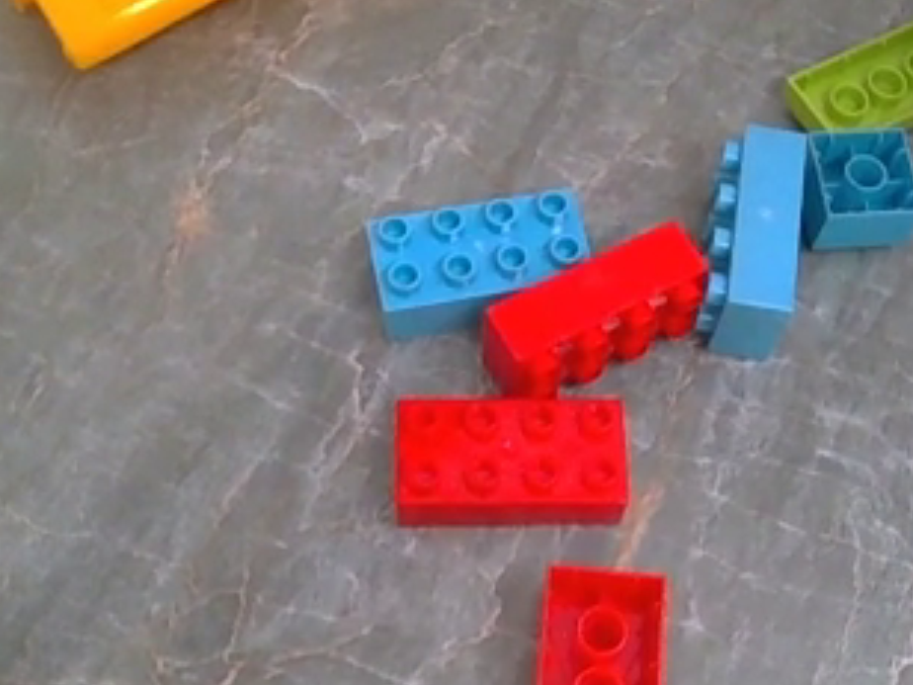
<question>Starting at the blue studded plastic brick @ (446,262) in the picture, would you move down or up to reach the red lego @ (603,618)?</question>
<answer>Down.</answer>
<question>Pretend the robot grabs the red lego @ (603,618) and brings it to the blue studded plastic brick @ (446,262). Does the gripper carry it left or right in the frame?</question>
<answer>Left.</answer>
